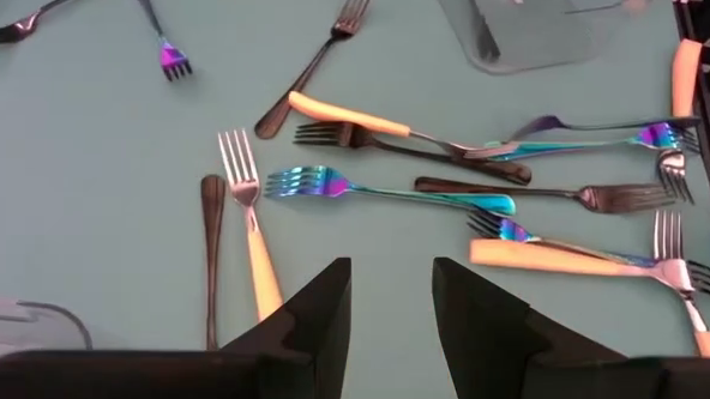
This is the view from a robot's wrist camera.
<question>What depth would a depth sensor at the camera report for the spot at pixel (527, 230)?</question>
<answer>About 30.9 cm.</answer>
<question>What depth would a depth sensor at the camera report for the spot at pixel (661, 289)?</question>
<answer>About 29.2 cm.</answer>
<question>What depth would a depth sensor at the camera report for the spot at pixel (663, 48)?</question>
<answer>About 40.7 cm.</answer>
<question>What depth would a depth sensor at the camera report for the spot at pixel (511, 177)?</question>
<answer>About 32.5 cm.</answer>
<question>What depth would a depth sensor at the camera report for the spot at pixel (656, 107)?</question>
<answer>About 37.3 cm.</answer>
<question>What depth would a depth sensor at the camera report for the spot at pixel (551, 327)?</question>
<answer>About 6.6 cm.</answer>
